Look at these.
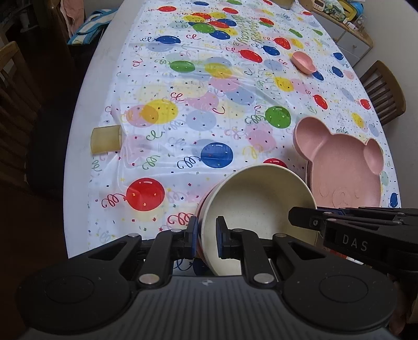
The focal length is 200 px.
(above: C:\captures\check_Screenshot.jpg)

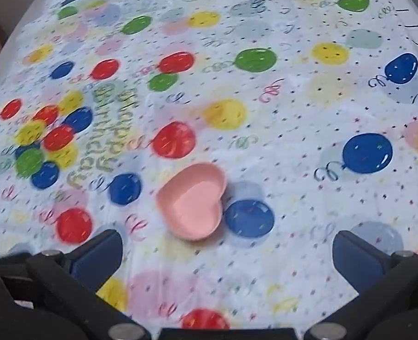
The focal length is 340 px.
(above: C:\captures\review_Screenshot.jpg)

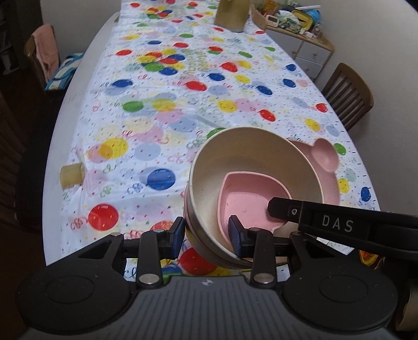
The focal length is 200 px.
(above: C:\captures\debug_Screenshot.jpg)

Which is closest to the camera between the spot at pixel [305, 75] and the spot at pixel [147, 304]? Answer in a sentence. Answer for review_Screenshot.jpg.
I'd say the spot at pixel [147, 304].
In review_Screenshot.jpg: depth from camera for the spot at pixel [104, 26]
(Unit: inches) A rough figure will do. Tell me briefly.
21 inches from the camera.
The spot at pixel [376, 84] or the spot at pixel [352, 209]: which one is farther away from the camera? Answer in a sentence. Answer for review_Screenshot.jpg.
The spot at pixel [376, 84] is further away.
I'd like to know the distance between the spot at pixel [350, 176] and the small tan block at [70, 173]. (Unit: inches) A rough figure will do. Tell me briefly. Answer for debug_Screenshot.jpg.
24 inches or so.
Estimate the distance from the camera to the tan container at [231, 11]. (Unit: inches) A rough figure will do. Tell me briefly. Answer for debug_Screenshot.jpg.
Somewhere near 23 inches.
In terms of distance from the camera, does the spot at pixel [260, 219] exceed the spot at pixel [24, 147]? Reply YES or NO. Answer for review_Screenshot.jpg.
NO.
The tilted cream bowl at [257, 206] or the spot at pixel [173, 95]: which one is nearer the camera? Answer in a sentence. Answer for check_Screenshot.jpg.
The tilted cream bowl at [257, 206] sits closer.
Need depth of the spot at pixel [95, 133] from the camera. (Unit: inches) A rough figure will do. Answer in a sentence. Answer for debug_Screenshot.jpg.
It's 13 inches away.
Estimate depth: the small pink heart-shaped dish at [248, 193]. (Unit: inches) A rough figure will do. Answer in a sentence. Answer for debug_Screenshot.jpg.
It's about 7 inches away.
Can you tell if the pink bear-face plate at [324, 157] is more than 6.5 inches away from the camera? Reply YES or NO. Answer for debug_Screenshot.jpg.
YES.
